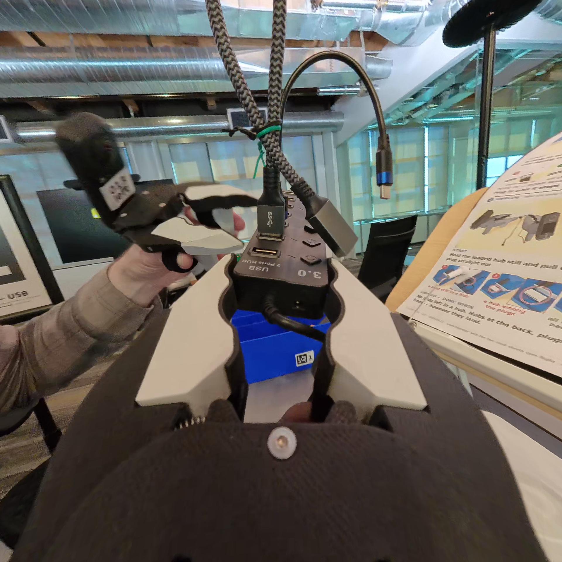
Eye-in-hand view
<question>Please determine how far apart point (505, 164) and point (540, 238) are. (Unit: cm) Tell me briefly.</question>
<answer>Point (505, 164) and point (540, 238) sit about 662.5cm from each other.</answer>
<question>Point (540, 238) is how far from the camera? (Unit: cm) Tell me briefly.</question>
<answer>Point (540, 238) sits 23.1cm from the camera.</answer>
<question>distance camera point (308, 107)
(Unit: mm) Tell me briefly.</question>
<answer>The estimated depth of point (308, 107) from the camera is 4556mm.</answer>
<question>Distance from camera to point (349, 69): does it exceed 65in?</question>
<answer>Yes</answer>
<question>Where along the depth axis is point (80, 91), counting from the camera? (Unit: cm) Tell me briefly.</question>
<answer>Looking through the camera, point (80, 91) is about 259.1cm away.</answer>
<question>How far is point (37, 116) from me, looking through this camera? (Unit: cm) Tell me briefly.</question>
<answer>From the viewpoint of this photo, point (37, 116) is 355.6cm away.</answer>
